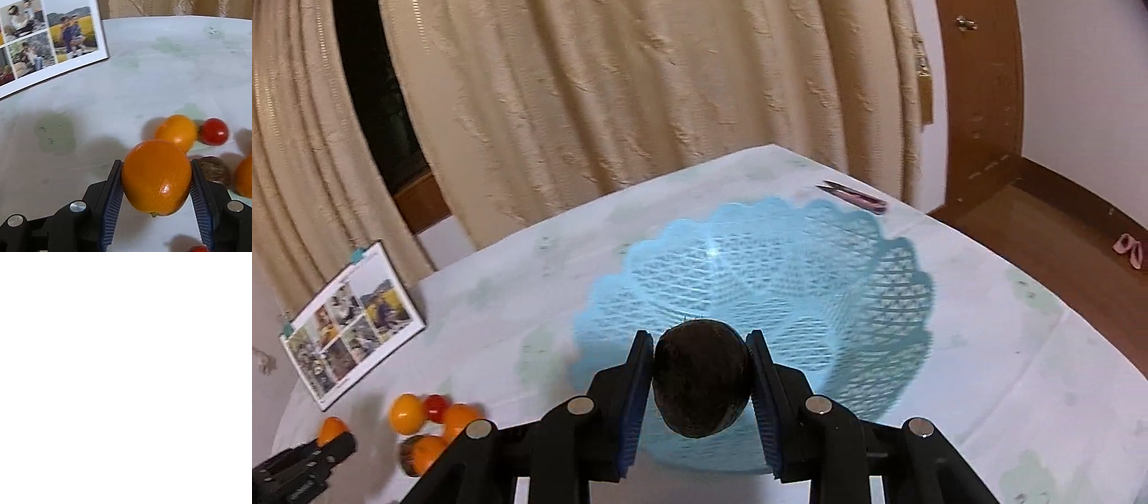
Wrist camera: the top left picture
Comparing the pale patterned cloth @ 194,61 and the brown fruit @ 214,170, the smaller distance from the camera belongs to the brown fruit.
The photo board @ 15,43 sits 26.0 centimetres from the camera.
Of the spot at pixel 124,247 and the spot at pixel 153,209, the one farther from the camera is the spot at pixel 124,247.
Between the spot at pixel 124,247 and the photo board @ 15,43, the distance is 28.0 centimetres.
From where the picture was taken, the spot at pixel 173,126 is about 18.5 centimetres away.
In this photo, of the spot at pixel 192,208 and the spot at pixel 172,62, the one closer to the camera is the spot at pixel 192,208.
